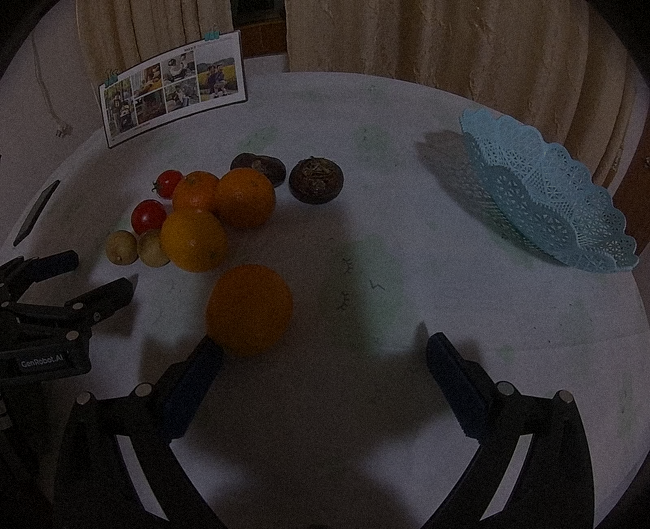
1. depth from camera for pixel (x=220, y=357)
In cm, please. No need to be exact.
Estimated at 10 centimeters.
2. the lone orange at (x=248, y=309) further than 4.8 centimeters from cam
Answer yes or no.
Yes
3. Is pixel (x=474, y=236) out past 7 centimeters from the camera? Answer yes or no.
Yes
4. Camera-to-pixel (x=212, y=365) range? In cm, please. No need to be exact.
Roughly 9 centimeters from the viewpoint.
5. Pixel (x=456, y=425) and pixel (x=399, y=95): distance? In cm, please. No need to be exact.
Somewhere around 46 centimeters.
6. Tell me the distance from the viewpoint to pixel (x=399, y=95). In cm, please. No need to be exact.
Depth: 34 centimeters.
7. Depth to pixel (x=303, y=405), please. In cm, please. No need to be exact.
Approximately 10 centimeters.
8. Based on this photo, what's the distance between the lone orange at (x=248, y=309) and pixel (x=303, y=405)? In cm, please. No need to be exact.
Around 5 centimeters.
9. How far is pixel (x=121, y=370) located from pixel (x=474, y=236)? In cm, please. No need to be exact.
Estimated: 24 centimeters.
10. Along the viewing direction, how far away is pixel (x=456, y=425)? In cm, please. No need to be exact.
9 centimeters from the camera.
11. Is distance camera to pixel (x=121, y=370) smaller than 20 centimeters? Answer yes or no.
Yes
